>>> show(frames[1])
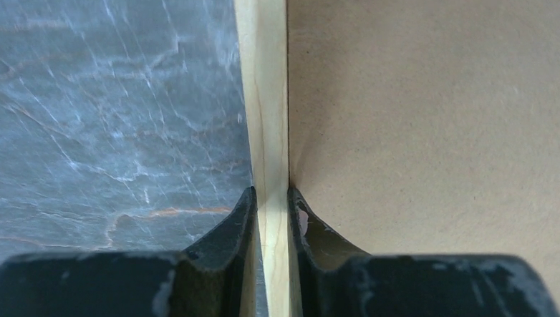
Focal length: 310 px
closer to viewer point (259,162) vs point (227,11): Point (227,11).
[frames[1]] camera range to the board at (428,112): 4.9 inches.
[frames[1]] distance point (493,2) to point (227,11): 3.4 inches.
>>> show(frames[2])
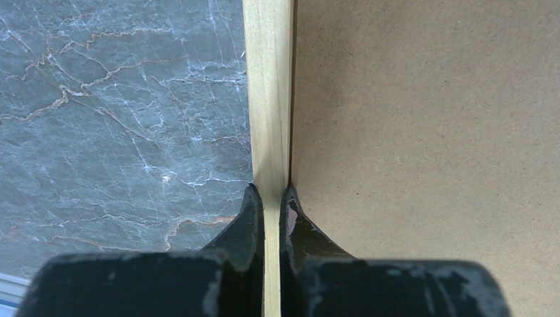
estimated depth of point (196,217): 7.4 inches.
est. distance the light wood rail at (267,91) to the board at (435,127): 2.8 inches.
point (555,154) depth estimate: 4.9 inches.
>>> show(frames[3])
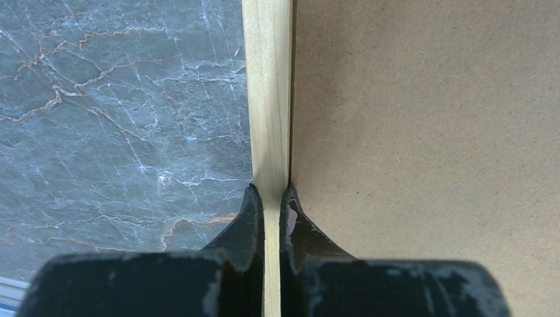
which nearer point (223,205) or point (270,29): Point (270,29).
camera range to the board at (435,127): 5.0 inches.
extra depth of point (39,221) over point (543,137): 3.8 inches.
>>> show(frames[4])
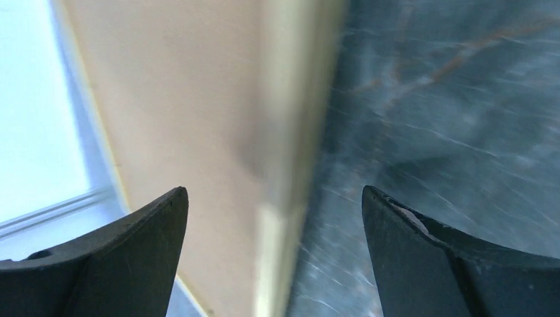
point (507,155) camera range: 4.4 inches.
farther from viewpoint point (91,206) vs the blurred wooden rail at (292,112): Point (91,206).
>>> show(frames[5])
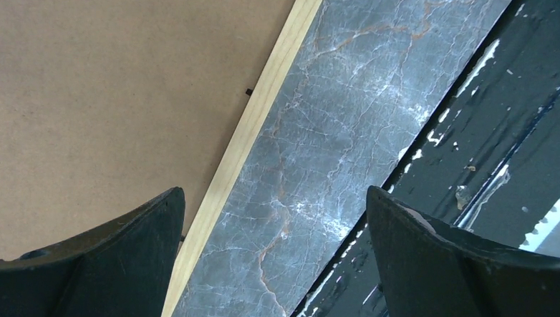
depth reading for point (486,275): 2.5 inches.
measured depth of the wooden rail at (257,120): 8.8 inches.
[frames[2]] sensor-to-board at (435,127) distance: 4.9 inches.
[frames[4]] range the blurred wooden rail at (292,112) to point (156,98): 6.8 inches.
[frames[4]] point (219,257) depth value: 12.1 inches.
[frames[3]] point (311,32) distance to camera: 4.4 inches.
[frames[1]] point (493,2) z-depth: 3.8 inches.
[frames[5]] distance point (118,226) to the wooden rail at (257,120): 5.5 inches.
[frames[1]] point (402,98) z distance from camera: 4.8 inches.
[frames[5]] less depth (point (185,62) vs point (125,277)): Point (125,277).
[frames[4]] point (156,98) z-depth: 11.4 inches.
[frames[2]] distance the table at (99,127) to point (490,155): 7.2 inches.
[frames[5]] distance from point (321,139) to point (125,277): 6.4 inches.
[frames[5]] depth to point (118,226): 3.8 inches.
